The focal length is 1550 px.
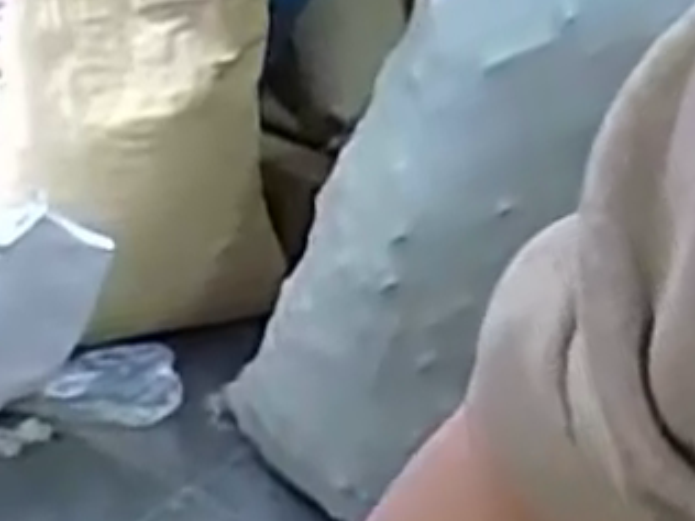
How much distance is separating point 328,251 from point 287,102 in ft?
2.117

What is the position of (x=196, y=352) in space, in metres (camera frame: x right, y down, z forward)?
(-0.176, 0.108, 1.797)

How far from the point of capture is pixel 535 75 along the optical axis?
4.029 feet

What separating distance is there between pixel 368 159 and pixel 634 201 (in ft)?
3.327

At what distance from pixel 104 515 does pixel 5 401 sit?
0.189 metres

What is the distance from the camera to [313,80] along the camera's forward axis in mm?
2047

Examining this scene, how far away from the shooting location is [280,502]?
157.2 centimetres

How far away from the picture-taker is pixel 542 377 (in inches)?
15.36

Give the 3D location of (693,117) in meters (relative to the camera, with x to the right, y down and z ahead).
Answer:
(0.063, -0.026, 0.295)

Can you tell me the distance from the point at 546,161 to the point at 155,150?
54.8cm

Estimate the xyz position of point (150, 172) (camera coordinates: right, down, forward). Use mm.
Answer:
(-215, -96, 1673)

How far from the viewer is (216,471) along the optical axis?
166.0 centimetres

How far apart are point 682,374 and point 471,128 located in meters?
0.949

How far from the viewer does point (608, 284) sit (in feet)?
1.067

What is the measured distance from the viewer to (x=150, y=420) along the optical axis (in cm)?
172.3

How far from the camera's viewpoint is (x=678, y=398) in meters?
0.320

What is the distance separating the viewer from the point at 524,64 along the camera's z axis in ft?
4.042
